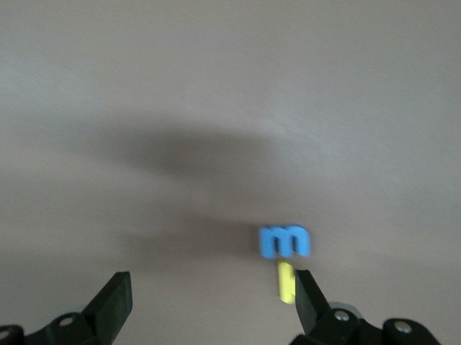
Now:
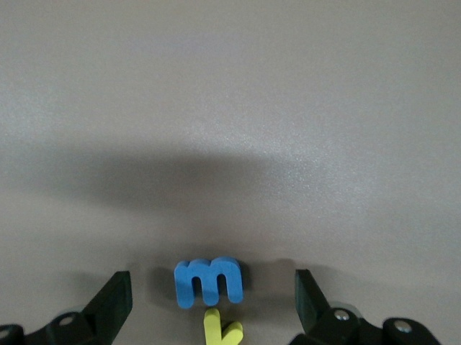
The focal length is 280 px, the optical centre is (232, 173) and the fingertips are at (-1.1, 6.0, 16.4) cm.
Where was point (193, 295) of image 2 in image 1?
[273, 249]
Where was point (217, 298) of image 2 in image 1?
[291, 252]
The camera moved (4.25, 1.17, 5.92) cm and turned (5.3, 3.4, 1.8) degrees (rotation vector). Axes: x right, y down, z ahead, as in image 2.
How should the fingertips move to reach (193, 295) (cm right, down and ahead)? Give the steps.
Match in image 1: (273, 249)
Lens distortion: small
With the camera's turn undone = (273, 249) rotated by (-5.3, -3.4, -1.8) degrees = (260, 276)
Disparity in x = 260 - 193 = 67 px
Pixels from centre = 260 - 232 = 28 px
Depth = (focal length * move right - pixels from centre * move ahead) / disparity = (280 * 4.25 - 28 * 5.92) / 67 = (1190 - 165.76) / 67 = 1024.24 / 67 = 15.3 cm
Right of the camera = (x - centre x) * depth / focal length = (193 - 232) * 15.3 / 280 = -2.1 cm
Down from the camera = (y - centre y) * depth / focal length = (295 - 173) * 15.3 / 280 = 6.7 cm
Offset = (right, down, depth) - fingertips = (-2.1, 6.7, 15.3) - (-1.1, 6.0, 16.4) = (-1.0, 0.7, -1.1) cm
Between the fingers? yes
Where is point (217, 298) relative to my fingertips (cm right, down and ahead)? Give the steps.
Match in image 1: (291, 252)
Lens distortion: small
With the camera's turn undone = (291, 252) rotated by (-5.3, -3.4, -1.8) degrees = (278, 278)
Disparity in x = 278 - 217 = 61 px
Pixels from centre = 278 - 232 = 46 px
Depth = (focal length * move right - pixels from centre * move ahead) / disparity = (280 * 4.25 - 46 * 5.92) / 61 = (1190 - 272.32) / 61 = 917.68 / 61 = 15.0 cm
Right of the camera = (x - centre x) * depth / focal length = (217 - 232) * 15.0 / 280 = -0.8 cm
Down from the camera = (y - centre y) * depth / focal length = (298 - 173) * 15.0 / 280 = 6.7 cm
Offset = (right, down, depth) - fingertips = (-0.8, 6.7, 15.0) - (-1.1, 6.0, 16.4) = (0.3, 0.7, -1.4) cm
Between the fingers? yes
